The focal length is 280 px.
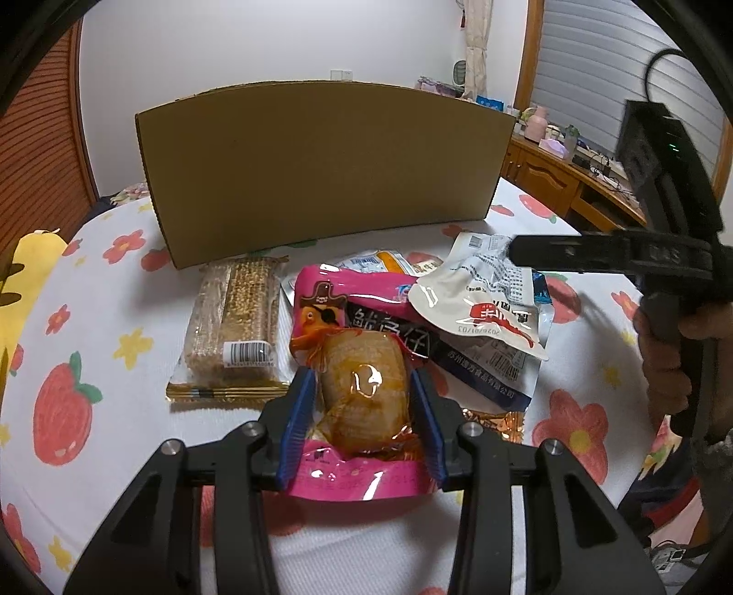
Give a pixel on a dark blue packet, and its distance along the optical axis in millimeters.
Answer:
(486, 366), 133 millimeters

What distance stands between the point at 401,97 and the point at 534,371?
0.193m

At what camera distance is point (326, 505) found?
0.298 feet

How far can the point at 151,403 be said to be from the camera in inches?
4.23

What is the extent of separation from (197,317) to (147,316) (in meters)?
0.062

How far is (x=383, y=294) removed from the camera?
0.435 ft

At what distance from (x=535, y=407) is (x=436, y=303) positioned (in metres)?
0.085

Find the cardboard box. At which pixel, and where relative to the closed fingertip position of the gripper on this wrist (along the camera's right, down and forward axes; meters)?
(321, 169), offset (-0.029, -0.125, 0.043)

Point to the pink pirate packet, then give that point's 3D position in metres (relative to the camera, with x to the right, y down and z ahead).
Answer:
(352,389), at (-0.004, 0.030, 0.096)

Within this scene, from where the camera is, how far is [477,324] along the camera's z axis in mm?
123

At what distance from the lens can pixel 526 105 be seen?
4.350ft

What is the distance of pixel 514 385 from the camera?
130 mm

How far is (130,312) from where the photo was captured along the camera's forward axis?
14.5 cm

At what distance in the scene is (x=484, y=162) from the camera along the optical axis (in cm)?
21.9

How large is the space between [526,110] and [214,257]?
1878 millimetres

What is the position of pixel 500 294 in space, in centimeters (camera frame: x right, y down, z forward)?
(7.6, -0.5, 14.5)

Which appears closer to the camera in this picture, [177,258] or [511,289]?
[511,289]

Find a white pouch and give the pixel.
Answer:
(486,297)

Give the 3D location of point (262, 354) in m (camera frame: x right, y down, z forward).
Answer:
(-0.045, 0.023, 0.117)

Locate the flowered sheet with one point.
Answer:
[114,293]

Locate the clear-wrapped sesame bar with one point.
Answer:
(232, 332)

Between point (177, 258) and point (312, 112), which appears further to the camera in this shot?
point (177, 258)
